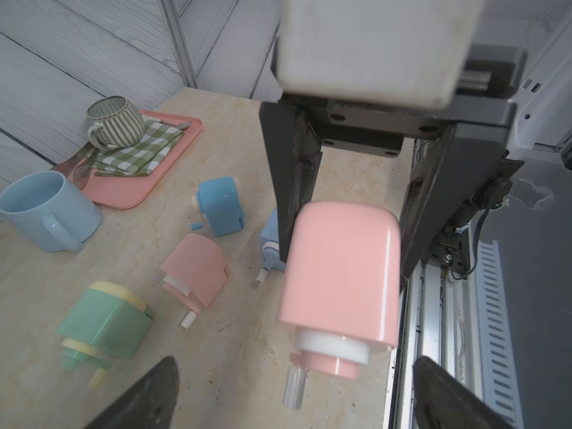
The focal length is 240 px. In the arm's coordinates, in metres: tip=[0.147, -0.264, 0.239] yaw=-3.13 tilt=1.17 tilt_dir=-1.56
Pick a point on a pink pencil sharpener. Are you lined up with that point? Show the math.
Pink pencil sharpener: pixel (341, 291)
Spot straight below the gripper: (289, 369)
Gap right in the image ≈ 0.021 m
Gap up in the image ≈ 0.022 m
Image right, in the arm's axes = (cos(yaw), sin(yaw)) = (cos(-3.13), sin(-3.13)) = (-1.000, -0.012)
Image up, in the arm's axes = (-sin(yaw), cos(yaw)) = (0.012, -1.000)
Move = gap right * image right + gap up * image up = 0.021 * (-1.000, -0.012) + 0.022 * (0.012, -1.000) = (-0.021, -0.022) m
Goal = tip + move = (0.147, -0.264) + (-0.021, -0.022) = (0.126, -0.286) m
Distance to move = sqrt((-0.021)^2 + (-0.022)^2) = 0.030 m
Lined up (within 0.02 m)? 0.030 >= 0.02, so no
